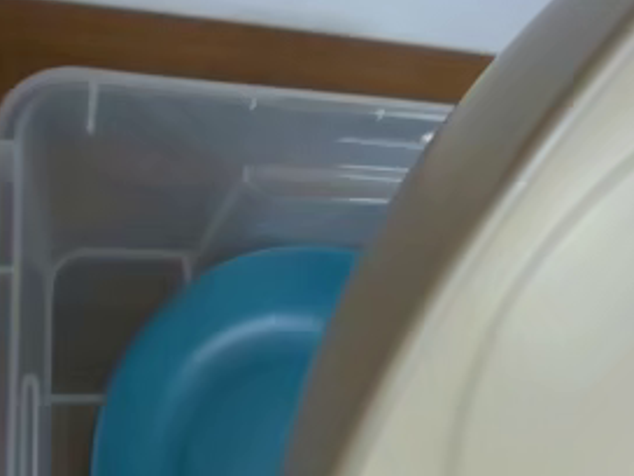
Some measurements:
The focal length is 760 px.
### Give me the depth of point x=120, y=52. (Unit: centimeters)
43.1cm

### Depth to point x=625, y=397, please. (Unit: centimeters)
12.6cm

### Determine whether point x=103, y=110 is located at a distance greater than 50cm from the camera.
No

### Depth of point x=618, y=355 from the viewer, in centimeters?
12.2cm

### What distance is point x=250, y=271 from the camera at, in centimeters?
34.6cm

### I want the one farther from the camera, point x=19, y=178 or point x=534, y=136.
Point x=19, y=178

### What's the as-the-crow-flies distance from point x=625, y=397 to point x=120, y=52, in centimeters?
36.9cm

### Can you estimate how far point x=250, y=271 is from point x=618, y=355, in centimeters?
23.8cm

